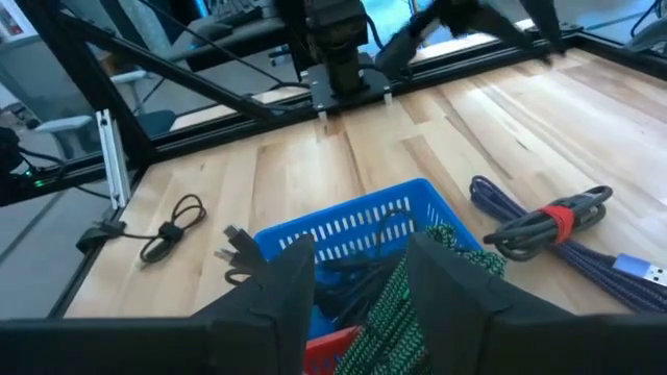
Horizontal alignment with the red strap requires moving which way, left or right?
=> Right
How far forward is the red strap, measured from the fingertips along where the gripper points? In m, please.
=> About 0.128 metres
If the end effector travels 0.36 metres straight along where it's pointed, does it stop short of the blue basket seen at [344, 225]? (yes/no)
=> No
